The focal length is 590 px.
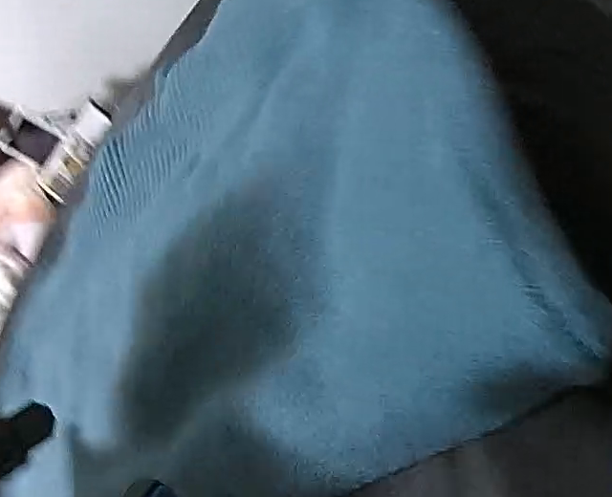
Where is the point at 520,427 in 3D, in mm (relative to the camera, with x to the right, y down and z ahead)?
(48, 41, 123)

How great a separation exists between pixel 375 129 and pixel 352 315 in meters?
0.055

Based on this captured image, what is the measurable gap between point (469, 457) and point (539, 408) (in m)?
0.021

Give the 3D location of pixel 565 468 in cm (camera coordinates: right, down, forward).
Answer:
(5.4, 4.7, 11.1)

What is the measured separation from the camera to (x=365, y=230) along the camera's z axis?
0.157 meters

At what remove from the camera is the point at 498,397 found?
12.2 cm

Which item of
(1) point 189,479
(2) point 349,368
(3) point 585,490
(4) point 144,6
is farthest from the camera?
(4) point 144,6

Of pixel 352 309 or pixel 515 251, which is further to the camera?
pixel 352 309

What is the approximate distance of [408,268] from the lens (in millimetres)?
141

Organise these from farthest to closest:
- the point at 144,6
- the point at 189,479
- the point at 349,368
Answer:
the point at 144,6 → the point at 189,479 → the point at 349,368

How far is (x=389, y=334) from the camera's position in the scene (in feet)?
0.462

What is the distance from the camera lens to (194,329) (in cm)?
20.6

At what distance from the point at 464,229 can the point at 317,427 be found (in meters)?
0.065

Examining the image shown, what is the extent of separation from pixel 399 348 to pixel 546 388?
37 millimetres

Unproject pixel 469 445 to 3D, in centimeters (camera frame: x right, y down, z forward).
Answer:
(3.8, 4.7, 13.0)

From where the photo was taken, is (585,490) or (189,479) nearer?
(585,490)

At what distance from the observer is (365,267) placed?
0.505ft

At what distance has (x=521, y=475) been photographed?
0.117 meters

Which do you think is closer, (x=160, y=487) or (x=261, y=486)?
(x=160, y=487)

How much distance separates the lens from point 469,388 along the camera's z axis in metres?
0.125

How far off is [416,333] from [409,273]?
0.015 metres

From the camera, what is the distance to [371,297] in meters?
0.150

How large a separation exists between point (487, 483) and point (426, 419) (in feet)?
0.069
